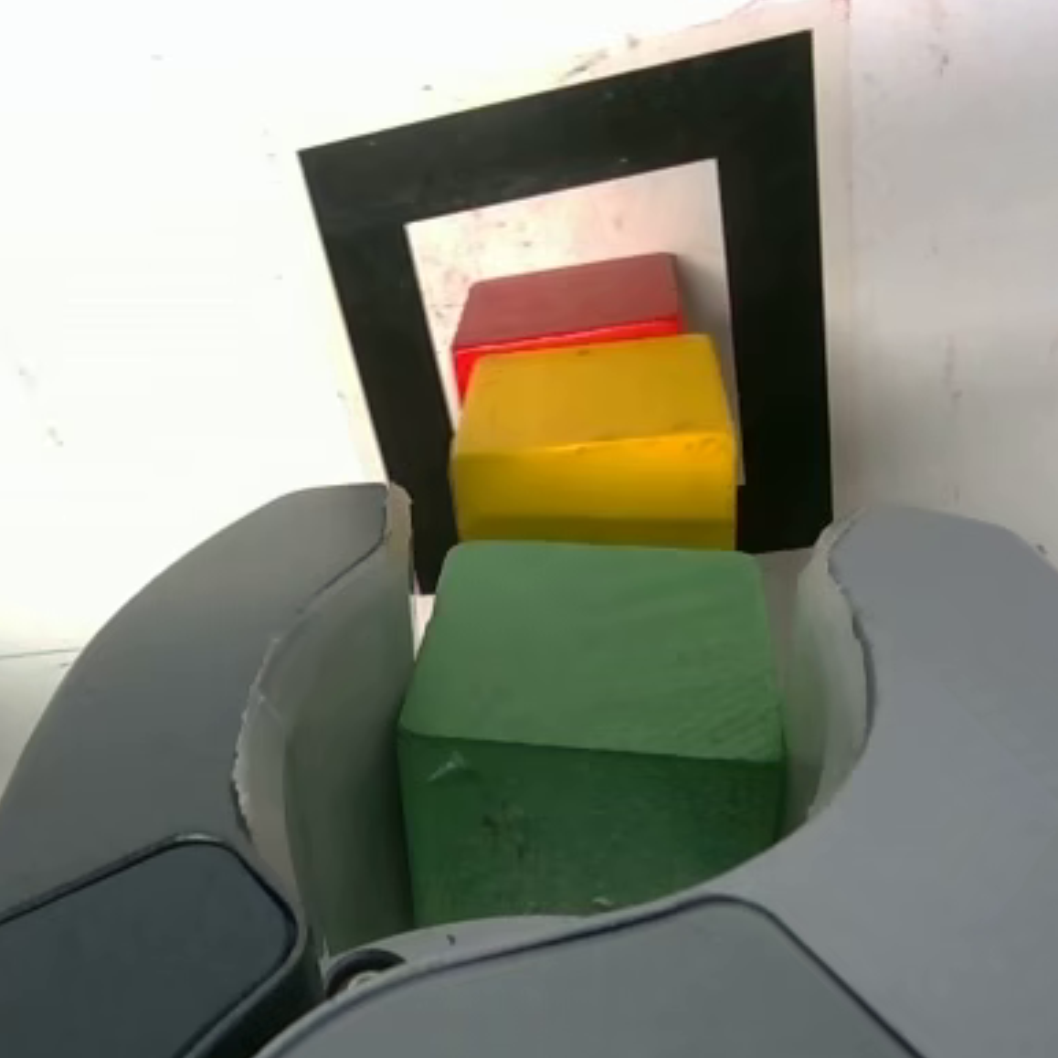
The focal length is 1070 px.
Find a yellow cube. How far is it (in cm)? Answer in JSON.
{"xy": [607, 442], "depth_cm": 15.2}
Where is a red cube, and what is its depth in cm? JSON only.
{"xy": [629, 294], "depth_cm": 19.5}
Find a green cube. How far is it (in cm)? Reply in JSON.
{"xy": [587, 738], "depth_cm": 11.1}
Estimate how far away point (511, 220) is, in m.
0.214
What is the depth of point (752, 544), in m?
0.245
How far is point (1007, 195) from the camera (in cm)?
19.8
